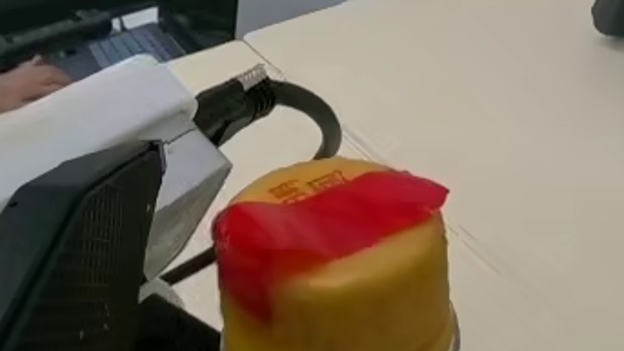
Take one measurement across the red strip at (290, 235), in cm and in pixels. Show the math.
Physical size ≈ 2.5 cm
Opposite edges: (220, 279), (395, 171)
Size in the image = √((395 - 220)² + (279 - 171)²) = 206 px
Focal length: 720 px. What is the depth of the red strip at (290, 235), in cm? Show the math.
Depth = focal length × physical size / size in the image = 720 × 2.5 / 206 = 8.7 cm
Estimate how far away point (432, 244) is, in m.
0.082
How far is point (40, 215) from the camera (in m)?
0.072
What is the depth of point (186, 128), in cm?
12.3
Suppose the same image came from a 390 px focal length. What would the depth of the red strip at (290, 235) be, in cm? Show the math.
Depth = focal length × physical size / size in the image = 390 × 2.5 / 206 = 4.7 cm
